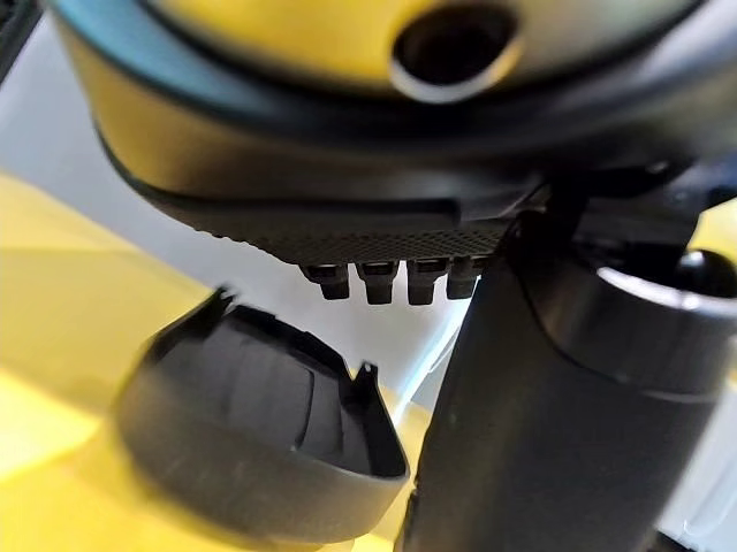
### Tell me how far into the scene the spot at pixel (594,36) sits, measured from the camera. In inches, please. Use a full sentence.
In camera coordinates, the spot at pixel (594,36) has a depth of 1.6 inches.

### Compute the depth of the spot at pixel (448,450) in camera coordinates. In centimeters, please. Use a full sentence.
The spot at pixel (448,450) lies at roughly 7.9 centimeters from the camera.

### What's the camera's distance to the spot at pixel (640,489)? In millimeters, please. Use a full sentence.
The estimated depth of the spot at pixel (640,489) from the camera is 60 millimeters.

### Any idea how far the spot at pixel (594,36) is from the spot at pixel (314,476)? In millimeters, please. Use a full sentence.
The spot at pixel (594,36) and the spot at pixel (314,476) sit about 144 millimeters from each other.

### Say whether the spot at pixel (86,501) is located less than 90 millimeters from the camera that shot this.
No.

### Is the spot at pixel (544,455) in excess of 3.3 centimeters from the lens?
Yes.

